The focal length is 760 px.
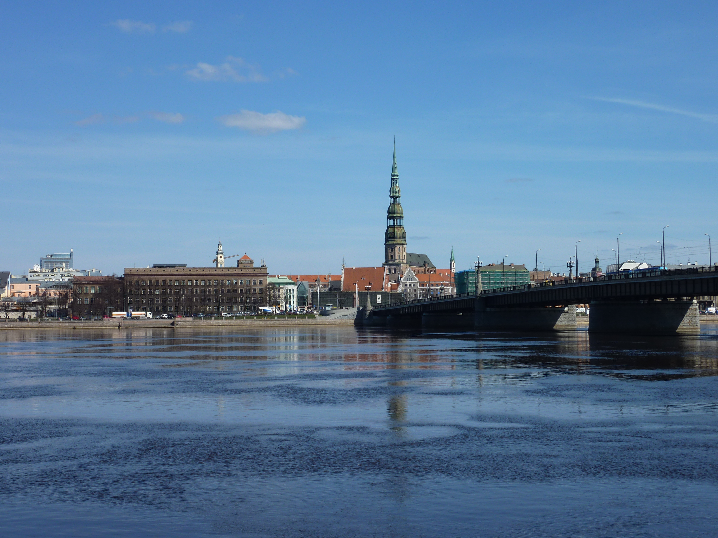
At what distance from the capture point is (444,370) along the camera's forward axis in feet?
177

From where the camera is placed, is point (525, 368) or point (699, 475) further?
point (525, 368)

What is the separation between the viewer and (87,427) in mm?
30281

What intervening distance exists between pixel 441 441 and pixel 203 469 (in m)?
8.43

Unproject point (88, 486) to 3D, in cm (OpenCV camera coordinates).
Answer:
(-742, 596, 2094)

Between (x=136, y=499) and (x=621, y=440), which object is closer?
(x=136, y=499)

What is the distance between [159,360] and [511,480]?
167 ft

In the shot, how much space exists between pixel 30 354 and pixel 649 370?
5961 centimetres

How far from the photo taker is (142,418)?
32.5 metres

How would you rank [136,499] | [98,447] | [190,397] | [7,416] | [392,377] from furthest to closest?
[392,377]
[190,397]
[7,416]
[98,447]
[136,499]

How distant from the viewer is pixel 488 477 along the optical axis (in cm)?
2144

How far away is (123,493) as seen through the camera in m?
20.2

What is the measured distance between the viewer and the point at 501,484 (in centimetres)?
2077

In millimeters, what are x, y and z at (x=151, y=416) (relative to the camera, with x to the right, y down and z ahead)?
(-8977, 6406, 33062)

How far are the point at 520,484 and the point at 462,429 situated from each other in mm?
8297

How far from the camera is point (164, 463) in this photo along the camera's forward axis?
936 inches

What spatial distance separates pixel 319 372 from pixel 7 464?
31662 mm

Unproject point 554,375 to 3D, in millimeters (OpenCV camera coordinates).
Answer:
(12596, 6871, 49188)

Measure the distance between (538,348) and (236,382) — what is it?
4008cm

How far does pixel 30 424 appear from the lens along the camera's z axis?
31.0 metres

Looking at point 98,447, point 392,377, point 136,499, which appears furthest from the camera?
point 392,377

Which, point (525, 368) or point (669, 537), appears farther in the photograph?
point (525, 368)

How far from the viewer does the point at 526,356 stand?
66000mm
